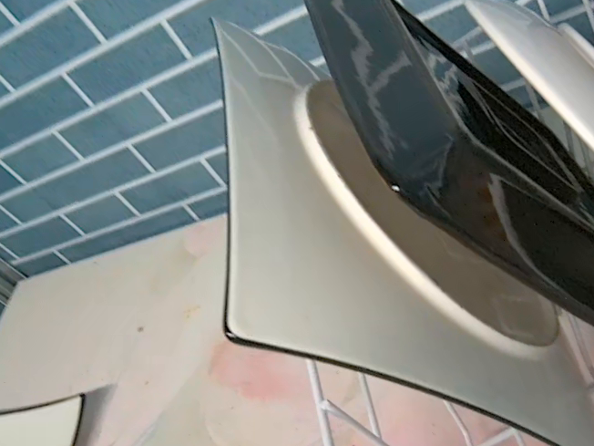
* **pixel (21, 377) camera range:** 0.707m
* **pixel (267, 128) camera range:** 0.259m
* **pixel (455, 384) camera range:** 0.213m
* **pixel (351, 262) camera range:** 0.224m
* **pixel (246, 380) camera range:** 0.498m
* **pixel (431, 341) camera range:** 0.218m
